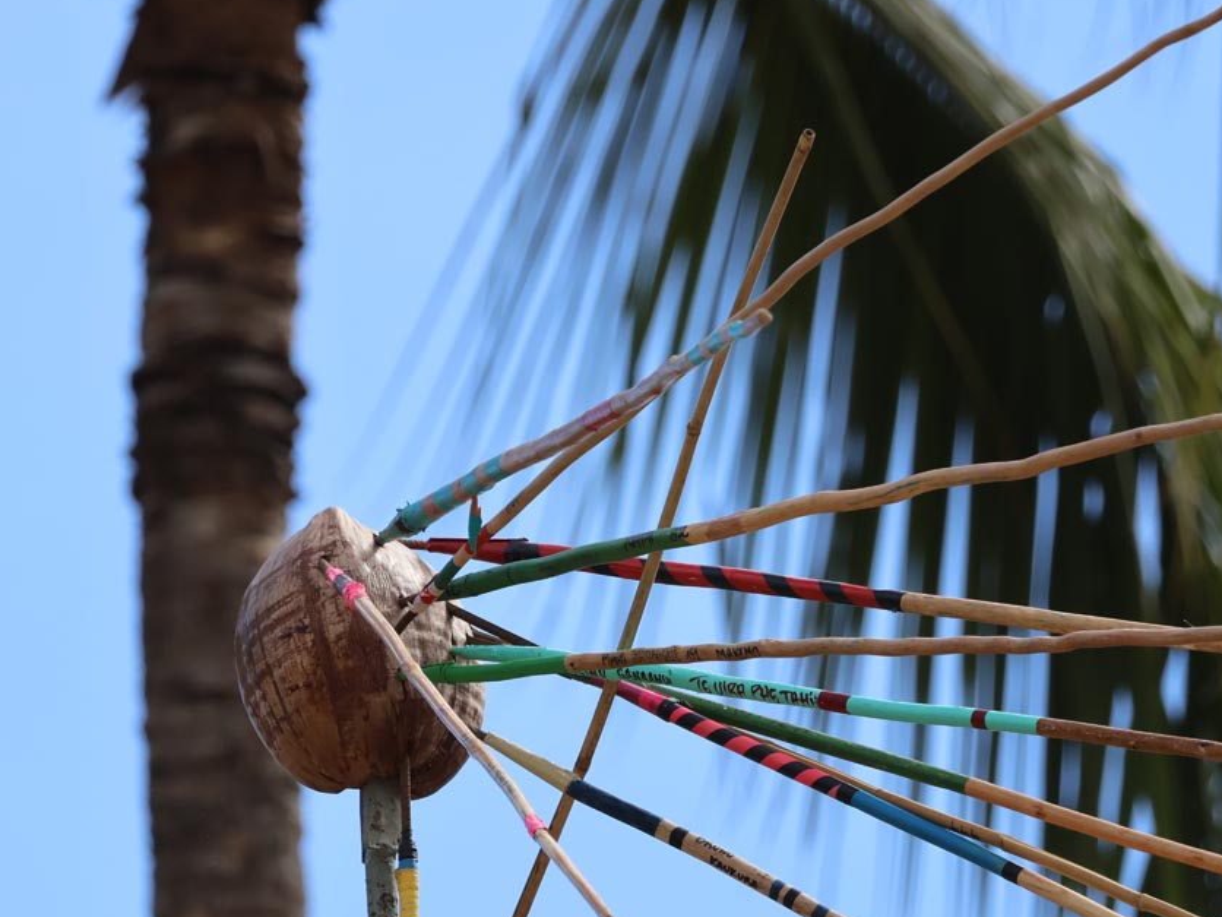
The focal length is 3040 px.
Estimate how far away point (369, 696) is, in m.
2.470
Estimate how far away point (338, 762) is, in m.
2.505
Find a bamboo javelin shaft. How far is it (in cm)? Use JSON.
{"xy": [1002, 471], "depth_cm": 203.2}
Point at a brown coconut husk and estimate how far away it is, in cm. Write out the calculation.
Location: (344, 664)
Edges: (291, 534), (414, 793)
Size in pixels = sqrt((414 - 291)**2 + (793 - 534)**2) = 287 px
Physical size ~ 23.5 cm
Depth = focal length * physical size / size in pixels = 3040 * 23.5 / 287 = 248.9 cm
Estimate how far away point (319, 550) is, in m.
2.505
